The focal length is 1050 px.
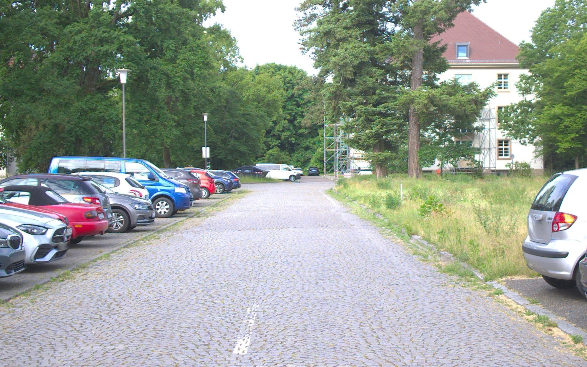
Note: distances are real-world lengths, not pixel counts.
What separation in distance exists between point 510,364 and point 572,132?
244 ft

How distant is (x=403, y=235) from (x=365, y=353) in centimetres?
1554

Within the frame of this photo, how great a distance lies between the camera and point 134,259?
59.3 ft

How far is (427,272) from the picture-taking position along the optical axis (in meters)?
15.4

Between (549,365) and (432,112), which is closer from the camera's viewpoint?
(549,365)

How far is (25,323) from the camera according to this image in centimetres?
1072

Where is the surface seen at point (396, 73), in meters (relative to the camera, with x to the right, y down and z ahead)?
(7.61, -7.68, 76.00)

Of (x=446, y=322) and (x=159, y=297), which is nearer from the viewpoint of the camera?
(x=446, y=322)

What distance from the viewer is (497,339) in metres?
9.44

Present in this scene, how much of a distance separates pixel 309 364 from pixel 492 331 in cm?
254

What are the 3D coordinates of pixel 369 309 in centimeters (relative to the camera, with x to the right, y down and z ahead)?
(82, 136, 1105)

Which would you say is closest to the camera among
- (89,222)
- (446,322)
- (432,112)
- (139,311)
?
(446,322)

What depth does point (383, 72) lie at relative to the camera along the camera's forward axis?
74.3 m

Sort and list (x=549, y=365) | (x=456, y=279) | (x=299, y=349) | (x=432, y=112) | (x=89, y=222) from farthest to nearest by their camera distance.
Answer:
(x=432, y=112) > (x=89, y=222) > (x=456, y=279) > (x=299, y=349) > (x=549, y=365)

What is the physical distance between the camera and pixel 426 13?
229 ft

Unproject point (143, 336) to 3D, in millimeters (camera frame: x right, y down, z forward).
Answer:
(-1357, 1430, 9601)

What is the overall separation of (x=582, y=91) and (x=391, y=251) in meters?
61.5

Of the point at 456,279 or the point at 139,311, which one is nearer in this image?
the point at 139,311

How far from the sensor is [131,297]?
12.3 meters

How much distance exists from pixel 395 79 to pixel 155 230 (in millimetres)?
51617

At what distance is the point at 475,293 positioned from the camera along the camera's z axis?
12.9 meters

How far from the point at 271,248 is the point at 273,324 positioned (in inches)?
359

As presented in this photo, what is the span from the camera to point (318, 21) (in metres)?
78.8
